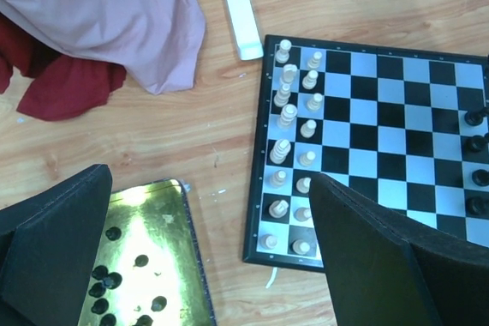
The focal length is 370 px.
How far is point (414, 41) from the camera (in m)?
0.486
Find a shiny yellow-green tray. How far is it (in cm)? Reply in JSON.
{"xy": [157, 289], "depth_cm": 40.2}
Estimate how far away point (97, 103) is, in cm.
46.3
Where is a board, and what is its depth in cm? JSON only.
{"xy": [402, 94], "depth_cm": 44.6}
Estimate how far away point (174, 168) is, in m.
0.446
